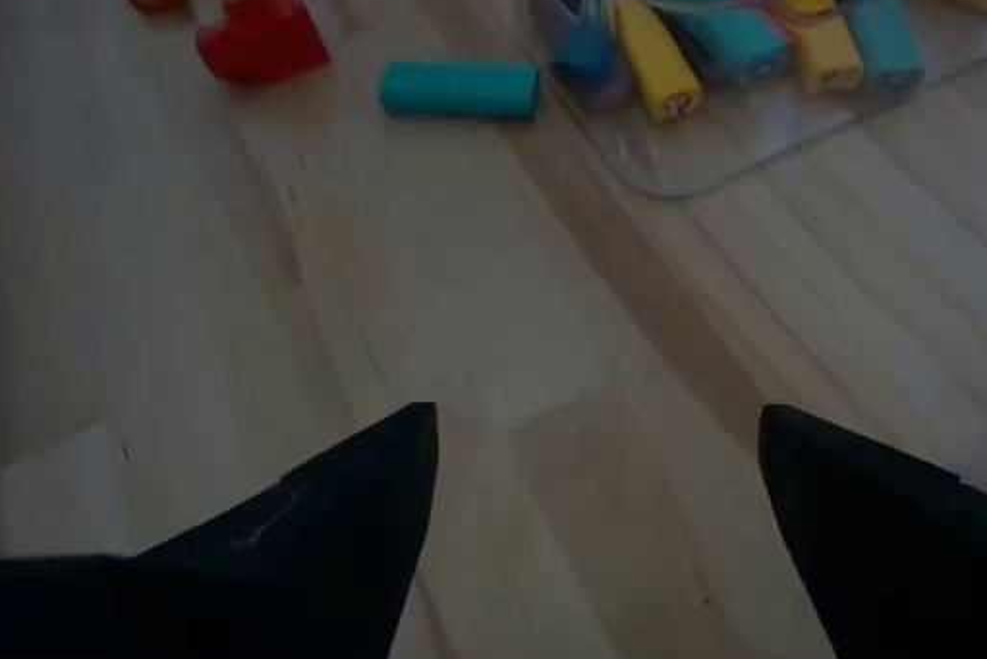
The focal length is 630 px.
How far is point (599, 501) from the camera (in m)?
0.221
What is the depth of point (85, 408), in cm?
25.2
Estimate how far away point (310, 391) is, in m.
0.248
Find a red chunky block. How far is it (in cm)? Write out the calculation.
Location: (261, 47)
Edge pixels: (204, 60), (312, 19)
Size in pixels = sqrt((312 - 204)**2 + (60 - 19)**2) = 116 px
Real size ~ 5.7 cm
Depth = focal length * real size / size in pixels = 630 * 5.7 / 116 = 31.0 cm
